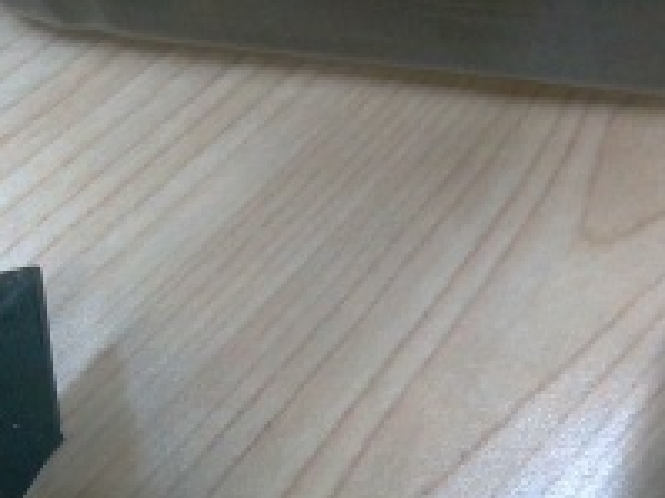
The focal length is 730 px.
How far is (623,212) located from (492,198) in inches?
0.79

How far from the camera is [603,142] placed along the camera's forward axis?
0.386ft

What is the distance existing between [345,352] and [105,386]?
1.31 inches

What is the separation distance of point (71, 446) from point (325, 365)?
0.116 ft

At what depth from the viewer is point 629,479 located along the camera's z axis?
3.67 inches

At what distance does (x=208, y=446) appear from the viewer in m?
0.095

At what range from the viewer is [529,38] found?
0.122 meters

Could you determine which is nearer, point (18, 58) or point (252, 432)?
point (252, 432)

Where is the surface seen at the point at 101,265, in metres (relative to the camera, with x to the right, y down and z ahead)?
(-0.034, 0.003, 0.107)

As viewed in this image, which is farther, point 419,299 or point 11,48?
point 11,48

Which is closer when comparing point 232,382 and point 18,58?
point 232,382

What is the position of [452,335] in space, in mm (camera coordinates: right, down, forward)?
(17, 12, 102)

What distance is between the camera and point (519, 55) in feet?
0.400

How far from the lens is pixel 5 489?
0.075m

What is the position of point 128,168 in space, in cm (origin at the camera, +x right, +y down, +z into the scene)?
(-3.2, -1.3, 11.5)

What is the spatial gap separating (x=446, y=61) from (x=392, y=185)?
25mm

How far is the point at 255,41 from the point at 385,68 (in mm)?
22

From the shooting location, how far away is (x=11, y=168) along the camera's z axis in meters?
0.115

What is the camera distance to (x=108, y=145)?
117mm

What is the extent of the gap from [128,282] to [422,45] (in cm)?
6.2

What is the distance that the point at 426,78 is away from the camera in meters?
0.123
